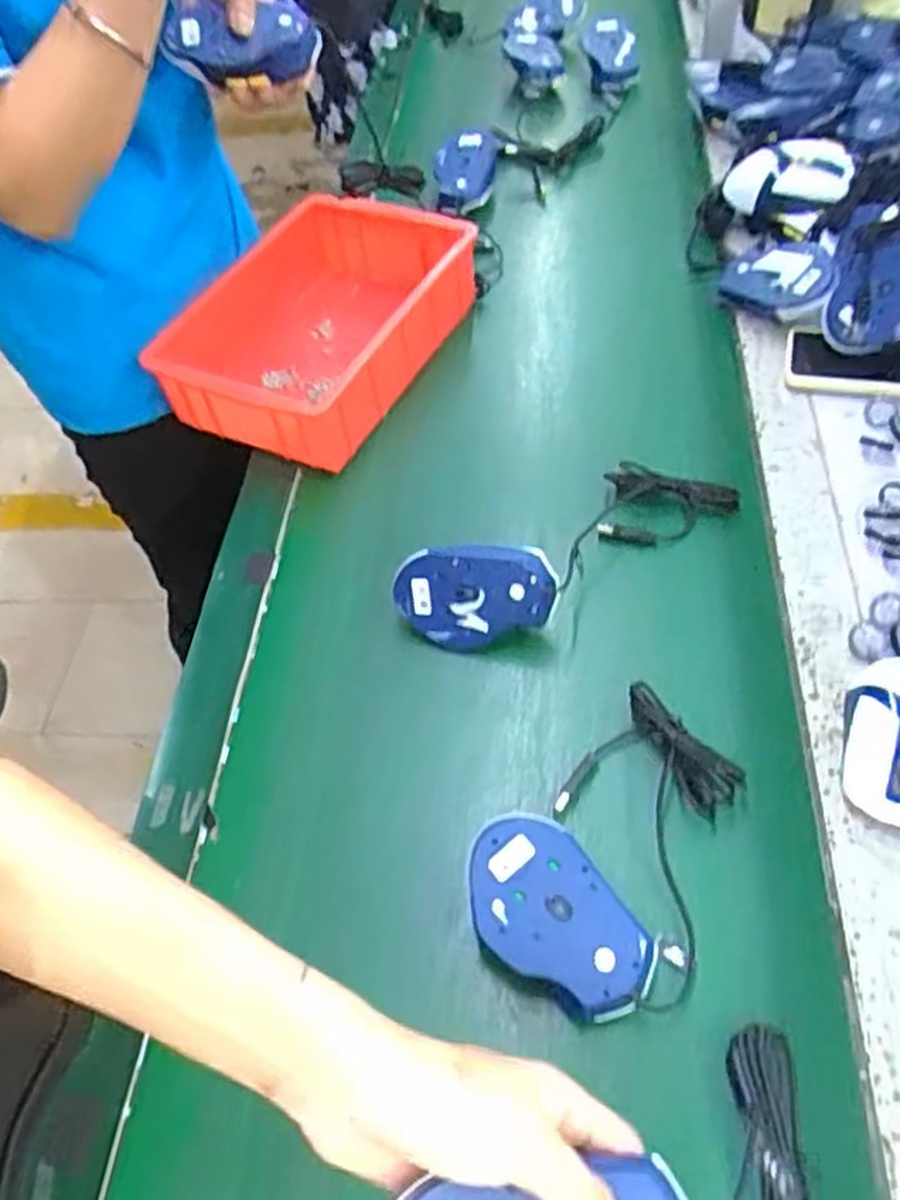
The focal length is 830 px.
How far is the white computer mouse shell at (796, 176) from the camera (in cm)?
85.1
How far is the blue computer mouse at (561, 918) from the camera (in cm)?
48.4
